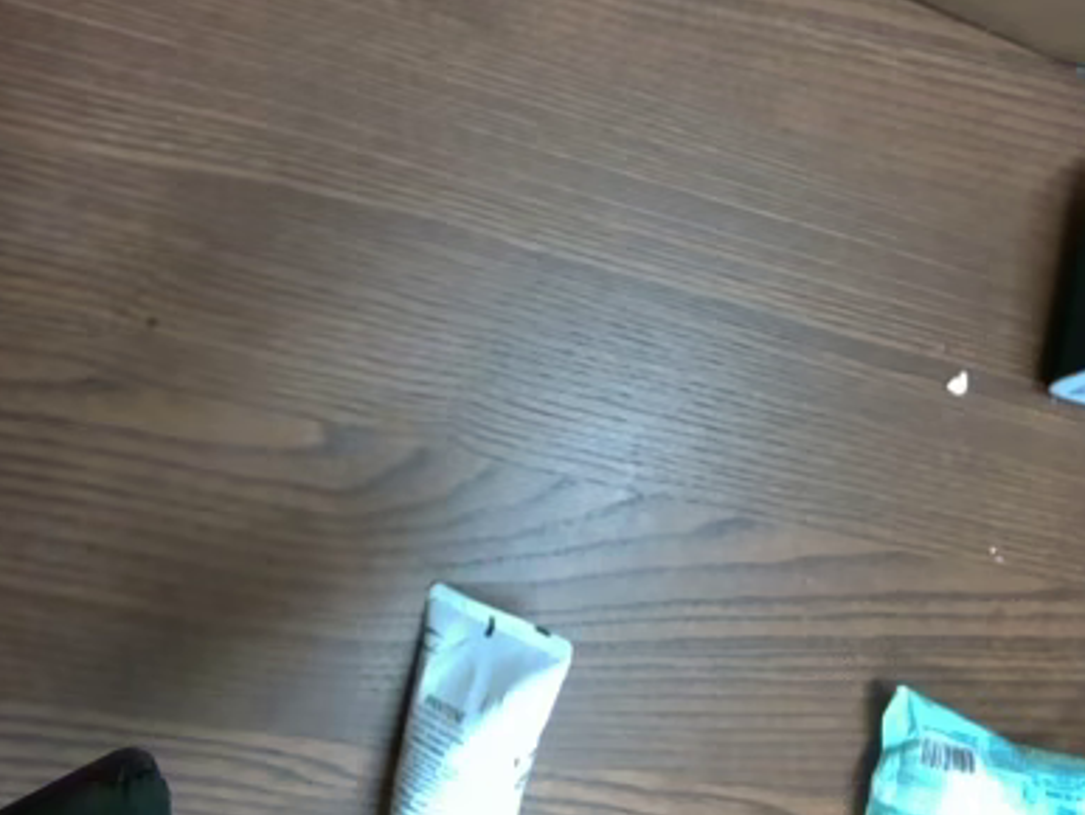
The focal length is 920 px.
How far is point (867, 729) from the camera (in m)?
0.429
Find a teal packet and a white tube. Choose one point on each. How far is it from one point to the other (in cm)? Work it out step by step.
Teal packet: at (985, 802), depth ≈ 41.3 cm
White tube: at (493, 659), depth ≈ 33.6 cm
Difference across the image ≈ 22.7 cm
Depth difference = 41.3 - 33.6 = 7.7 cm
Straight-line distance = √(difference across the image² + depth difference²) = √(22.7² + 7.7²) = 24.0 cm
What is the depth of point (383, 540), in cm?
36.5
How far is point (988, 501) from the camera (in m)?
0.445
